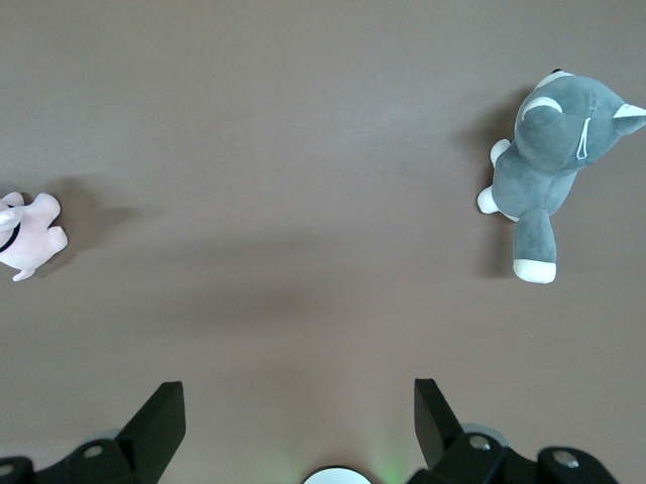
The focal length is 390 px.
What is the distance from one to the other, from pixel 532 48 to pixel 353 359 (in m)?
0.551

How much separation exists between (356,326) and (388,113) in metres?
0.342

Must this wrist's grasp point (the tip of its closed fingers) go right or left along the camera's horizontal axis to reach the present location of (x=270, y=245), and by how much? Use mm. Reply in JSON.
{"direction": "left", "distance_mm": 78}

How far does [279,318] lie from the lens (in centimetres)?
65.3

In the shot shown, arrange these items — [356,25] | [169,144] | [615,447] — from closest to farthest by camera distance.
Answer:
[356,25]
[169,144]
[615,447]

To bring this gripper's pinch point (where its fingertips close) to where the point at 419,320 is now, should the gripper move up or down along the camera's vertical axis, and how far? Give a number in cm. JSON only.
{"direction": "down", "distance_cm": 6.7}

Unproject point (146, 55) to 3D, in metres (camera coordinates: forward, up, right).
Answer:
(0.582, 0.282, -0.268)

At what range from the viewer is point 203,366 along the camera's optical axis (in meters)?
0.675

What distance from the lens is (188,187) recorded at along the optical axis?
61.7 centimetres

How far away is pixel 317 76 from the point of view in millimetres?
579

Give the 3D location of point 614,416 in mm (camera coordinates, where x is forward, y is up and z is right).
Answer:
(666, -299, 496)

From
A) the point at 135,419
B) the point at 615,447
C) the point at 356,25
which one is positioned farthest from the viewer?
the point at 615,447

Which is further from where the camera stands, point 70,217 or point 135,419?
point 70,217

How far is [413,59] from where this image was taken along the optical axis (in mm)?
570

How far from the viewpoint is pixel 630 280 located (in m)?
0.620

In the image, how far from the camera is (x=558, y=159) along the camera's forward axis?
464 mm

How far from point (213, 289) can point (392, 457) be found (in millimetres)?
436

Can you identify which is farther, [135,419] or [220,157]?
[220,157]

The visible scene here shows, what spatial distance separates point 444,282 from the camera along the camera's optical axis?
0.632 meters

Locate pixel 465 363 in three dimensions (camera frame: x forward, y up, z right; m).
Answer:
(0.657, -0.203, 0.237)

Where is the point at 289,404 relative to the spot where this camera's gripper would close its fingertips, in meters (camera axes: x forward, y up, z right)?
(0.520, -0.224, -0.053)

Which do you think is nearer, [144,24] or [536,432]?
[144,24]

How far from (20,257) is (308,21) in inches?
21.68

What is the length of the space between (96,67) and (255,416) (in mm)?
627

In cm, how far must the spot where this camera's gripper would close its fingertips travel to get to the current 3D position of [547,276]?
45.8

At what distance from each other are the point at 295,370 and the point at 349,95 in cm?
45.8

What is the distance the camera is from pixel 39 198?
1.967 ft
